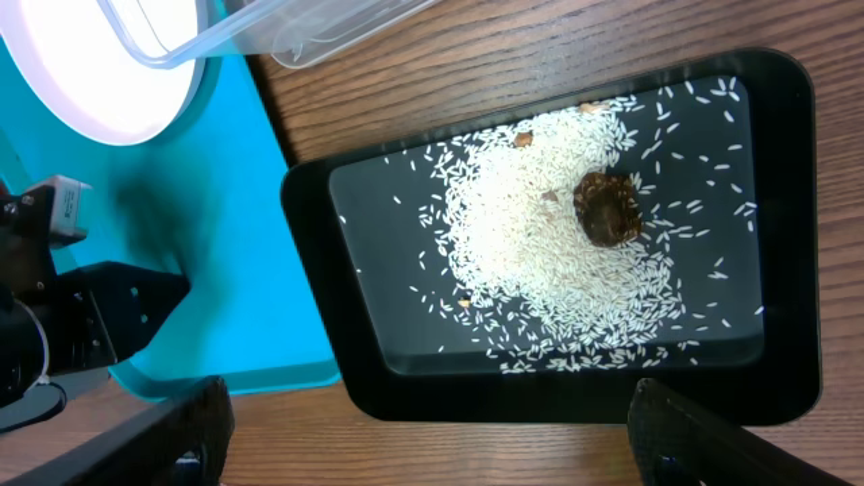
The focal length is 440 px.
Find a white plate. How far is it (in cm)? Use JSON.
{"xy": [115, 99], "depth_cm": 33.6}
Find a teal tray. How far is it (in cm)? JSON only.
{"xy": [186, 186], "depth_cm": 34.9}
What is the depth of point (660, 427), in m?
0.082
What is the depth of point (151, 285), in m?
0.332
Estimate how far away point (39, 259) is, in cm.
26.9
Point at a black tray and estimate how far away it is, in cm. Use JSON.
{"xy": [753, 377], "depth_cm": 24.6}
